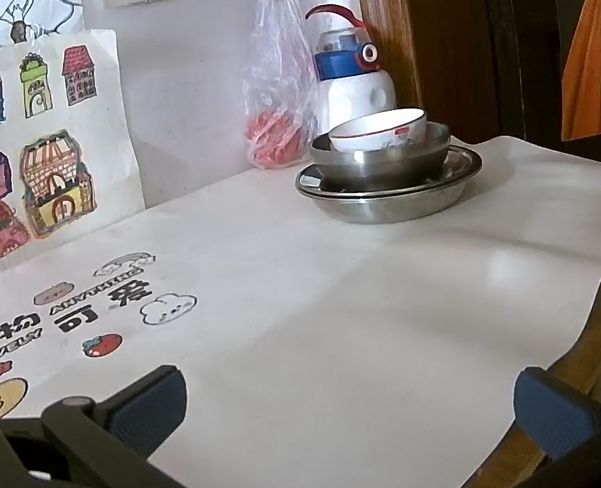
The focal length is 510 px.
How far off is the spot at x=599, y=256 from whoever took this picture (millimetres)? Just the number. 274
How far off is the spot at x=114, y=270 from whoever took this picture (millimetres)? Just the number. 426
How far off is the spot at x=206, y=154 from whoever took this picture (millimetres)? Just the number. 632
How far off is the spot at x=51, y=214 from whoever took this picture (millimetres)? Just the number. 511
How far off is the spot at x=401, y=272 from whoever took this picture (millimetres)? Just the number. 328
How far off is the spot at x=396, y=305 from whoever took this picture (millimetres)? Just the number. 292
